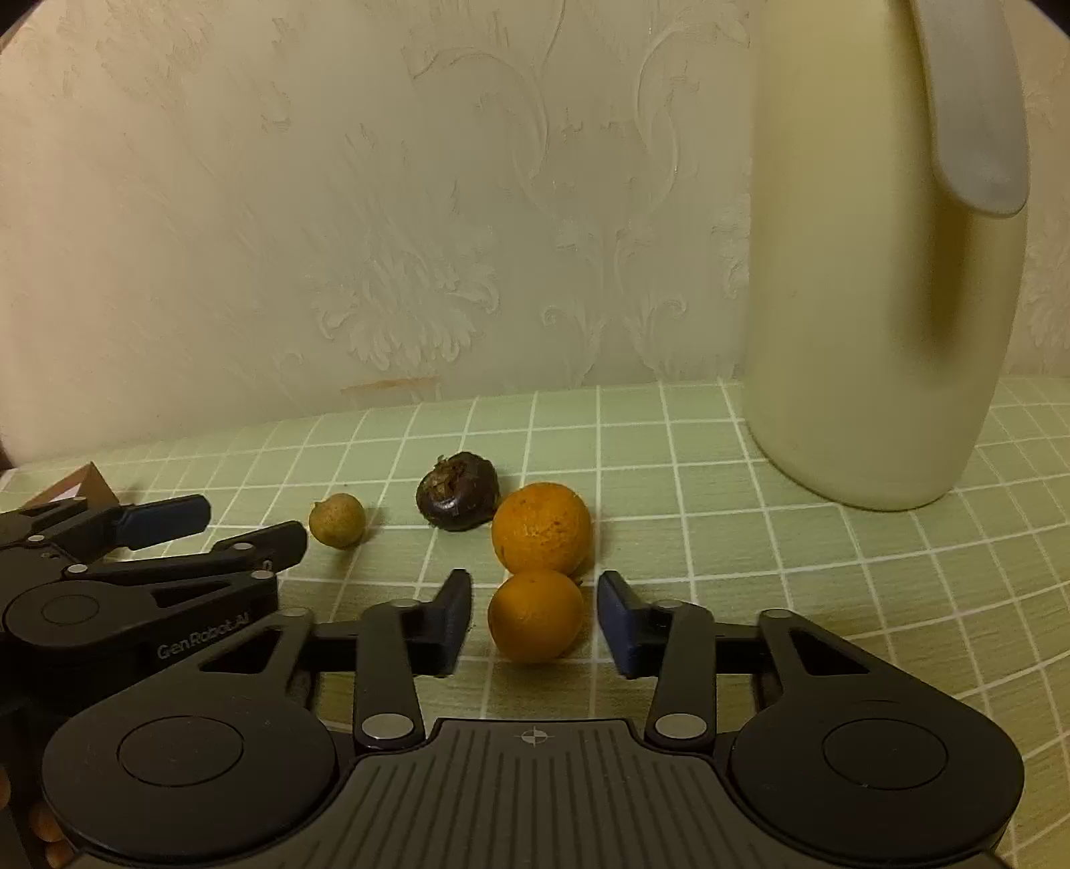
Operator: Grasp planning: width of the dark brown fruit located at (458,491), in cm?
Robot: That'd be about 3.9 cm.
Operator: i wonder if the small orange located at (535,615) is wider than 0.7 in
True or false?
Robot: true
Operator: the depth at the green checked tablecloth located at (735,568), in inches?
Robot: That's 7.2 in.
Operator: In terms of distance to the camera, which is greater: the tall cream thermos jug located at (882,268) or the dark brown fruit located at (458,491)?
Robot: I think the dark brown fruit.
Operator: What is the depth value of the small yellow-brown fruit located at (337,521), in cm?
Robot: 21.7 cm, roughly.
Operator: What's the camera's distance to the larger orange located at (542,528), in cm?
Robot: Its depth is about 17.8 cm.
